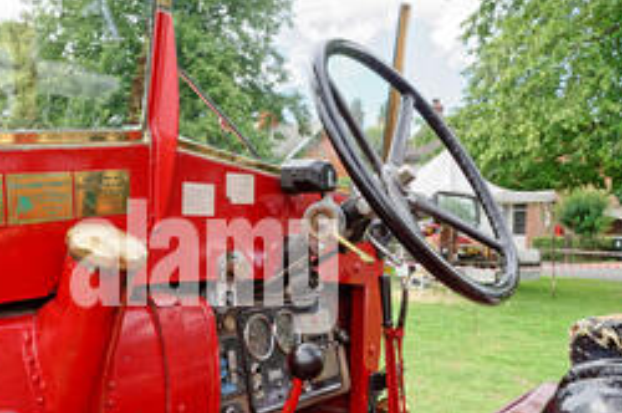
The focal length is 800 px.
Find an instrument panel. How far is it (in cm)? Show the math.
Position in the image: (267, 361)
Edges: (220, 386), (334, 329)
Span in the image = sqrt((334 - 220)^2 + (386 - 329)^2) = 127 px
True span ≈ 22.3 cm
Distance from the camera = focal length * true span / span in the image = 800 * 22.3 / 127 = 140.5 cm
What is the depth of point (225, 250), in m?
1.347
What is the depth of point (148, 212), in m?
1.165
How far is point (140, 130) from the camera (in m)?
1.134
